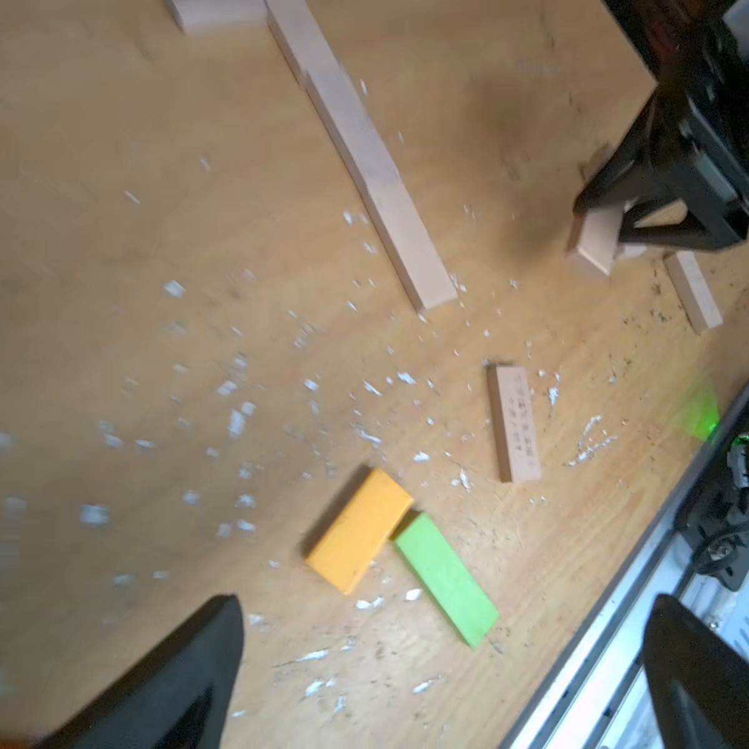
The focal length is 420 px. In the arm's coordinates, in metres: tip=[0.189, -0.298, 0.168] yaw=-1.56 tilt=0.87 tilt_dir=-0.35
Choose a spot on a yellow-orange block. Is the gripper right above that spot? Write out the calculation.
Yellow-orange block: pixel (358, 528)
Where the gripper would land: (327, 568)
Error right in the image ≈ 0.015 m
Error up in the image ≈ 0.019 m
Image right, in the arm's axes = (cos(yaw), sin(yaw)) = (cos(-1.56), sin(-1.56)) = (0.011, -1.000)
Image up, in the arm's axes = (-sin(yaw), cos(yaw)) = (1.000, 0.011)
Move = error right * image right + error up * image up = 0.015 * (0.011, -1.000) + 0.019 * (1.000, 0.011) = (0.019, -0.015) m
Target = tip + move = (0.189, -0.298) + (0.019, -0.015) = (0.208, -0.313) m
Length of the move = sqrt(0.019^2 + (-0.015)^2) = 0.024 m
Lined up (within 0.02 m)? 0.024 >= 0.02, so no
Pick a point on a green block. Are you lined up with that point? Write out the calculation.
Green block: pixel (446, 577)
Where the gripper would land: (327, 568)
Error right in the image ≈ 0.070 m
Error up in the image ≈ -0.007 m
Image right, in the arm's axes = (cos(yaw), sin(yaw)) = (cos(-1.56), sin(-1.56)) = (0.011, -1.000)
Image up, in the arm's axes = (-sin(yaw), cos(yaw)) = (1.000, 0.011)
Move = error right * image right + error up * image up = 0.070 * (0.011, -1.000) + (-0.007) * (1.000, 0.011) = (-0.006, -0.070) m
Target = tip + move = (0.189, -0.298) + (-0.006, -0.070) = (0.183, -0.368) m
Length of the move = sqrt((-0.006)^2 + (-0.070)^2) = 0.070 m
Lined up (within 0.02 m)? 0.070 >= 0.02, so no
